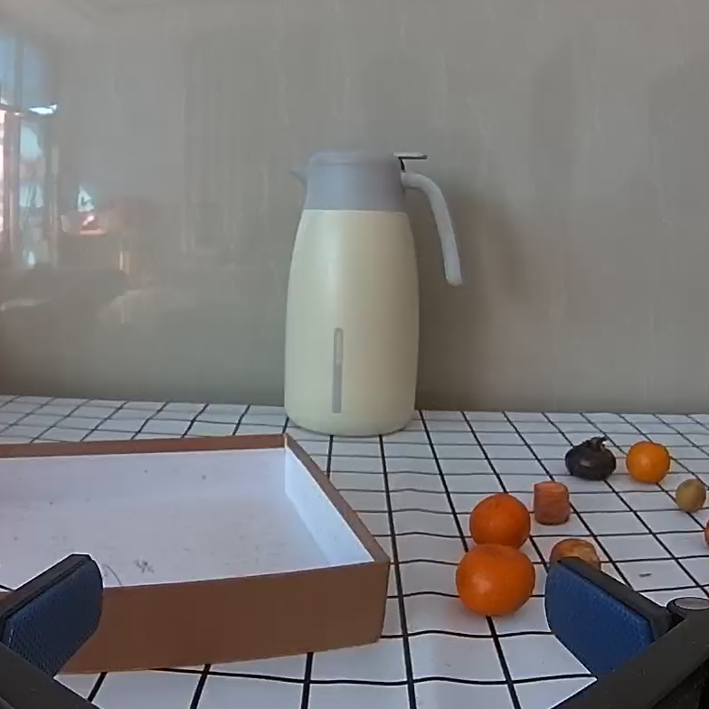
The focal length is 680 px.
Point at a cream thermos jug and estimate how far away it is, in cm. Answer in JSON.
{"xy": [354, 261], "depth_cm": 62.6}
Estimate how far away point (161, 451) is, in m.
0.49
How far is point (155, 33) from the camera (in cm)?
71.3
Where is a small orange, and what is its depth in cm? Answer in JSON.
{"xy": [495, 580], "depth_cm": 33.8}
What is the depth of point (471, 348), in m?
0.78
